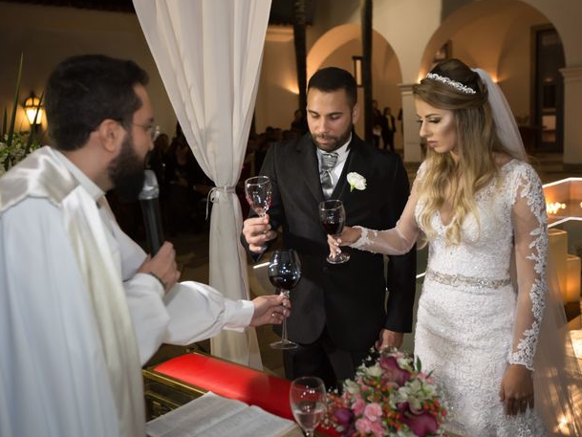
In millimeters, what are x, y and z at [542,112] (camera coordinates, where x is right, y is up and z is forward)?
(8313, 3508, 20730)

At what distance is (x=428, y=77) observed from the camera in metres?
2.50

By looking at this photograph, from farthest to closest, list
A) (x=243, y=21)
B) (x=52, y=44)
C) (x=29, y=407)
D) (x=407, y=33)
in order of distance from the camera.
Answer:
(x=407, y=33) > (x=52, y=44) > (x=243, y=21) > (x=29, y=407)

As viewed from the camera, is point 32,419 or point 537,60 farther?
point 537,60

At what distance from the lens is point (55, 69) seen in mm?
1701

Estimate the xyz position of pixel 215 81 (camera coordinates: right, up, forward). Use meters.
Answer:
(-0.41, 0.74, 3.43)

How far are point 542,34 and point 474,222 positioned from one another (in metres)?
20.1

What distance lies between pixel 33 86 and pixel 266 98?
22.6 feet

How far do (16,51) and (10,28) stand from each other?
47 centimetres

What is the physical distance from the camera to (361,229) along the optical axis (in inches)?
109

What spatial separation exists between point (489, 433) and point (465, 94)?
132 centimetres

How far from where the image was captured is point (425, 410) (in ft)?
4.92

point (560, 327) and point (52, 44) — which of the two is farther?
point (52, 44)

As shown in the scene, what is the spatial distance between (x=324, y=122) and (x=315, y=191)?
31 centimetres

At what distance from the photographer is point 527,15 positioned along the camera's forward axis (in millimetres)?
20162

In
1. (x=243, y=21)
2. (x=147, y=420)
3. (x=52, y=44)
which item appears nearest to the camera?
(x=147, y=420)

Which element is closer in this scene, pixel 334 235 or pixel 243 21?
pixel 334 235

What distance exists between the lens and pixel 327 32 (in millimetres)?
18752

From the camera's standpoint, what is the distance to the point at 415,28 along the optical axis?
55.2 feet

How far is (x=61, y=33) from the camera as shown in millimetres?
13754

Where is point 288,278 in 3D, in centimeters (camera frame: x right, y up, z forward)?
(-1, -23, 238)

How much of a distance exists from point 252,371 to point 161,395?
1.18 feet

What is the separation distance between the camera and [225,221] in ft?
11.7
